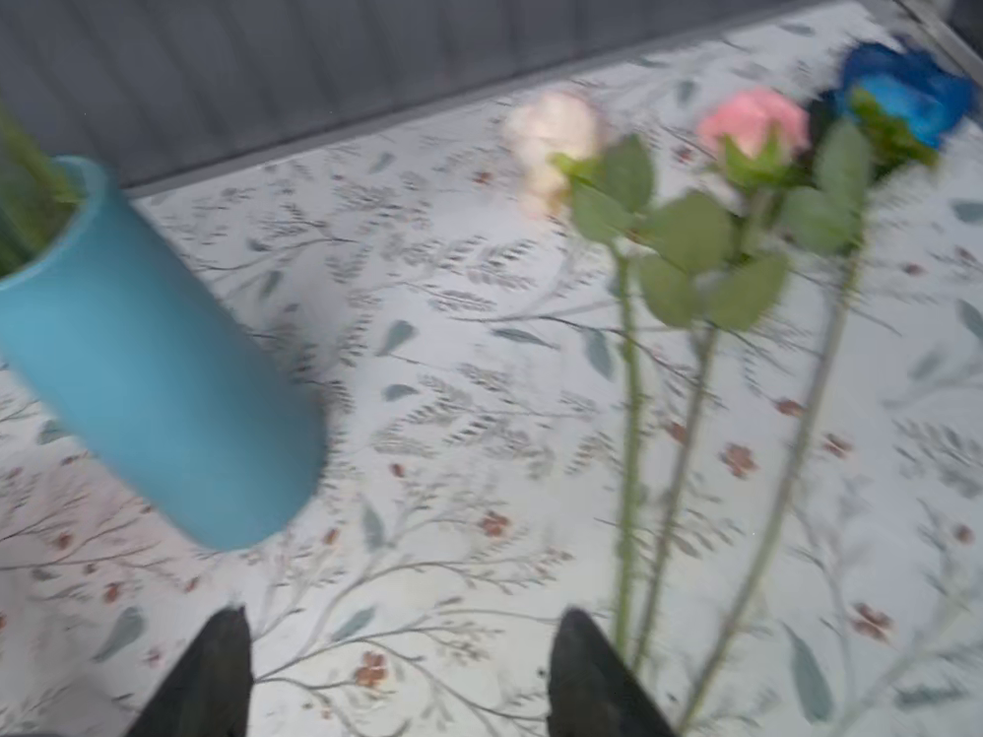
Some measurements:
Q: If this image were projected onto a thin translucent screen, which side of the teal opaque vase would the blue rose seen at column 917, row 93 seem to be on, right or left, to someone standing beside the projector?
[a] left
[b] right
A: b
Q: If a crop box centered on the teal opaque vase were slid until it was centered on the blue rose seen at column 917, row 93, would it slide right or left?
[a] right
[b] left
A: a
